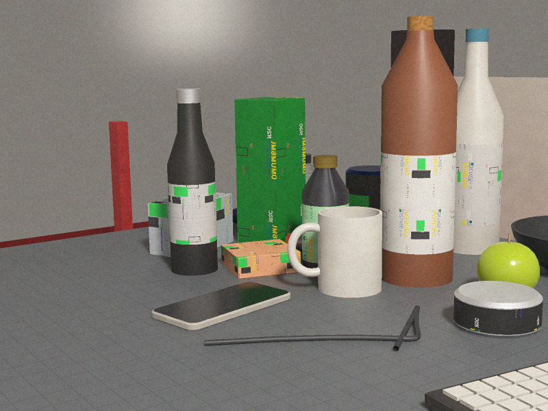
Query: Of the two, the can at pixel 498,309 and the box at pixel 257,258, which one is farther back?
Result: the box
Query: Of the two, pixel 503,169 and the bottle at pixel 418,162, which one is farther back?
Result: pixel 503,169
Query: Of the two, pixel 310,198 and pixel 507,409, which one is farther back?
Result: pixel 310,198
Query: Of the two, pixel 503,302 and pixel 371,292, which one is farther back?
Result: pixel 371,292
